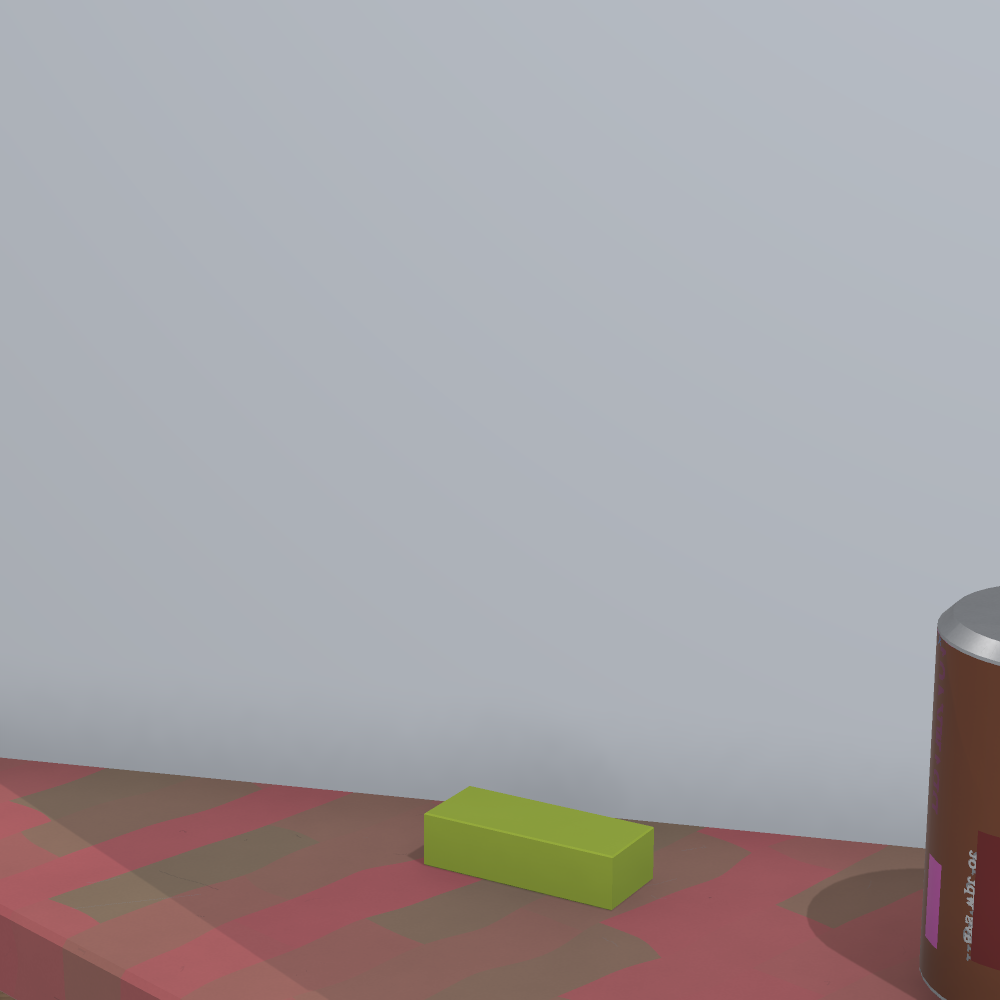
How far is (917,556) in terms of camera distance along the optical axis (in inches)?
29.15

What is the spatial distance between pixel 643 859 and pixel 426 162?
229mm

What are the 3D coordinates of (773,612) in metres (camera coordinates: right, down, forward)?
(0.088, 0.036, 0.756)

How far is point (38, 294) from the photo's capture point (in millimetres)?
792

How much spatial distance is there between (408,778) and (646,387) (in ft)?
0.53

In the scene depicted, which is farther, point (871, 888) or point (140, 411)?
point (140, 411)

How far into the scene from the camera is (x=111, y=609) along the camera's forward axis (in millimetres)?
814

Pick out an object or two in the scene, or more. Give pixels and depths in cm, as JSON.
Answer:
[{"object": "block", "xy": [539, 847], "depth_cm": 72.4}]

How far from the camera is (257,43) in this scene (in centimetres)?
75.2

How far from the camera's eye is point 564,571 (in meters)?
0.77

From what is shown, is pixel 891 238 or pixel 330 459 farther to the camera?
pixel 330 459

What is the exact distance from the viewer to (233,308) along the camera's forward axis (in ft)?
2.55

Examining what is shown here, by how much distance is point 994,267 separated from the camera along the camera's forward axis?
71.3 centimetres

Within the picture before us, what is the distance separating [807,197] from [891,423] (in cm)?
7.5

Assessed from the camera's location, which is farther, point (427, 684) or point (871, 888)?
point (427, 684)

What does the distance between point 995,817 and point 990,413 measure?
15.0 cm

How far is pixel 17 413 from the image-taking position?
0.80m

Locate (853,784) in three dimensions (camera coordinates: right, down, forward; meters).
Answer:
(0.115, 0.092, 0.764)
